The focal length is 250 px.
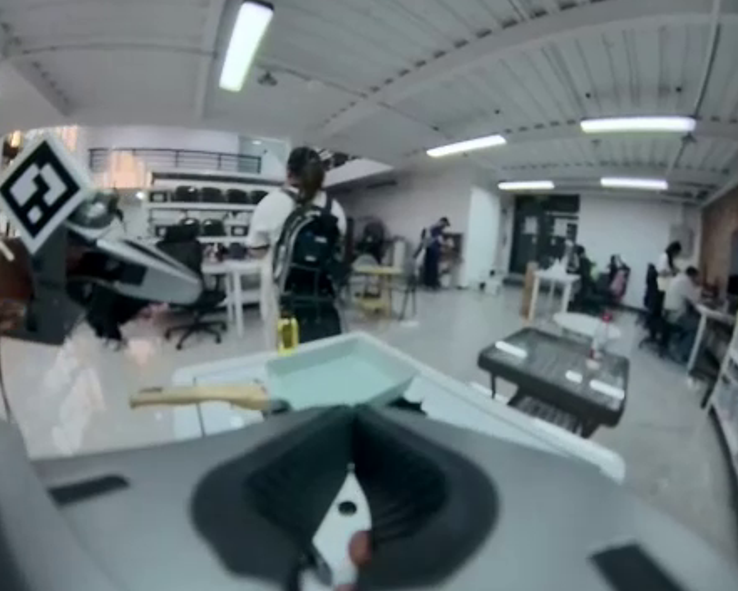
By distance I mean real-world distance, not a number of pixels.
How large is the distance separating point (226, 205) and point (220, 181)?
0.493 m

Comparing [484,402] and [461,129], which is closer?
[484,402]

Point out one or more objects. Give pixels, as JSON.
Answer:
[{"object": "pan", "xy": [340, 370]}]

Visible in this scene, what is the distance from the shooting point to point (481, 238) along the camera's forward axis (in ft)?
18.292

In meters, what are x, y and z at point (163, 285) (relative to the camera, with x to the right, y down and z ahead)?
(-0.180, -0.007, 0.181)

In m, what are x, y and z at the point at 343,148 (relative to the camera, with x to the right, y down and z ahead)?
(-0.438, -2.714, 4.186)

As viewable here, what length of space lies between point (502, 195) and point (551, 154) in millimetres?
2268

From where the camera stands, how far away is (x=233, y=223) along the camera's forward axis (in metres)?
3.099

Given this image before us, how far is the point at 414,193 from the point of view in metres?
5.851

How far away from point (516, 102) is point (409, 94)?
1440 millimetres

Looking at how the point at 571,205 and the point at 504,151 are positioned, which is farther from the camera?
the point at 571,205

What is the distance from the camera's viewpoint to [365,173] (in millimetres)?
5682

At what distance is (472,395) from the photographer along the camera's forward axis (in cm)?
56.6

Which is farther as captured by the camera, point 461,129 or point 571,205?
point 571,205

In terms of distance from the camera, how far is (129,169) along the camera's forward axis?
17.169 feet

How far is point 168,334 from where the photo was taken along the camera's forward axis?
7.368 feet

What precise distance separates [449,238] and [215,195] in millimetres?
4725

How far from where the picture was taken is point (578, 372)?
35.09 inches
